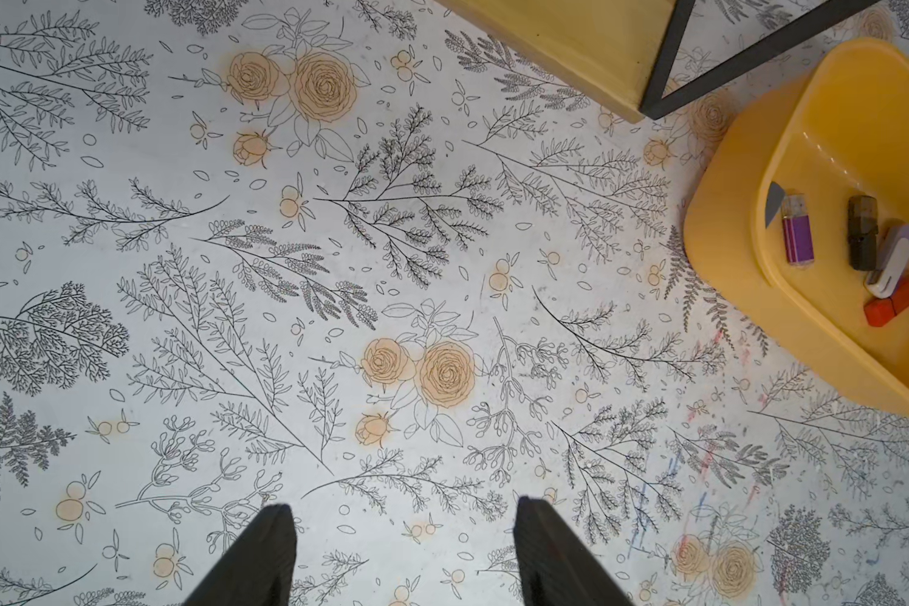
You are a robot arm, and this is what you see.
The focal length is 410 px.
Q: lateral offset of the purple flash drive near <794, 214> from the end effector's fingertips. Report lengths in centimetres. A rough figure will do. It comes to 29 cm right.
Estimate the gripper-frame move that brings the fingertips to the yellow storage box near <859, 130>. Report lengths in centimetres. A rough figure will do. It's 33 cm right, 5 cm up and 24 cm forward in the gripper's frame.
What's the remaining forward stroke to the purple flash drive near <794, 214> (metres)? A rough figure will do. Approx. 0.23 m.
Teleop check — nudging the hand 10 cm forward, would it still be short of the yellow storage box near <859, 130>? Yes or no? yes
